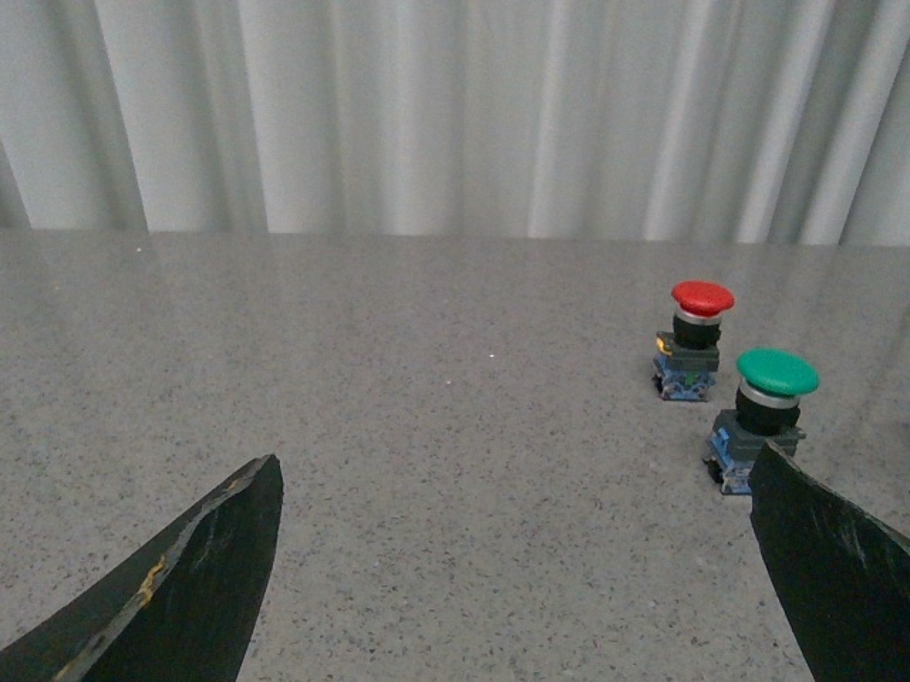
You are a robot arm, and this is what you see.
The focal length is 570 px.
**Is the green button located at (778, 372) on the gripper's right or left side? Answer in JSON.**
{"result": "right"}

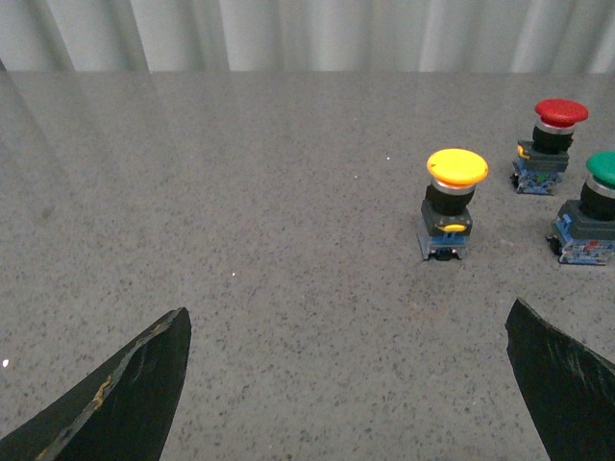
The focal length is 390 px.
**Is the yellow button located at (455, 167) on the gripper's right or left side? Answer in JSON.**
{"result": "right"}

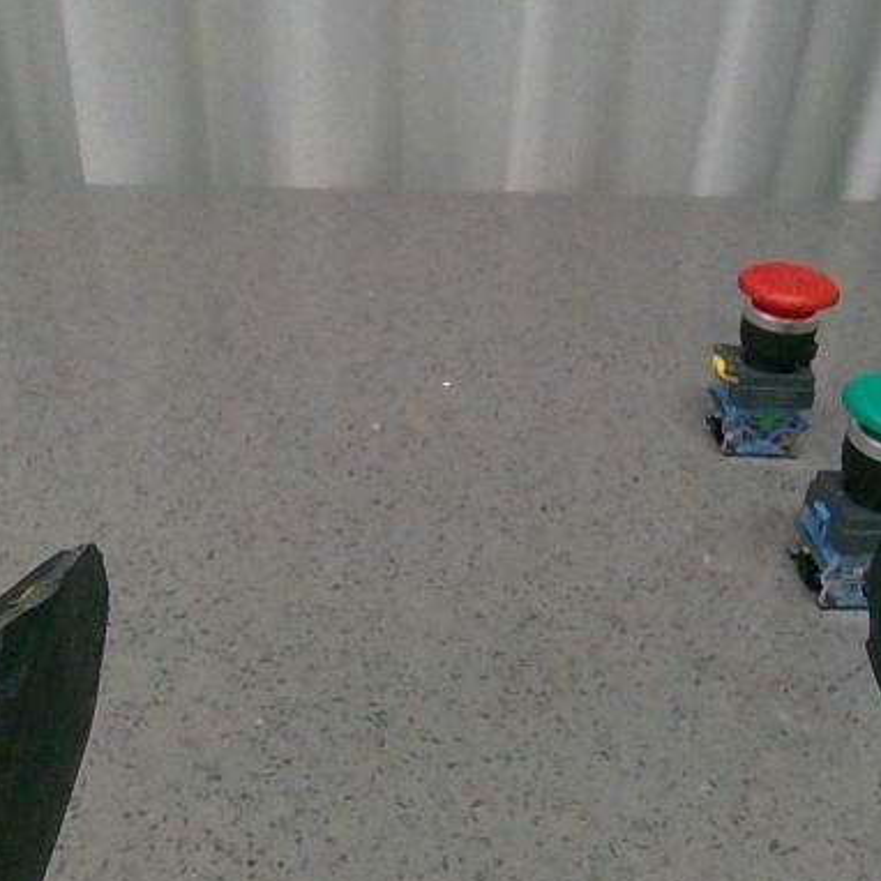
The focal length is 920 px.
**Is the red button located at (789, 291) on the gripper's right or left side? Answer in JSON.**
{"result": "right"}

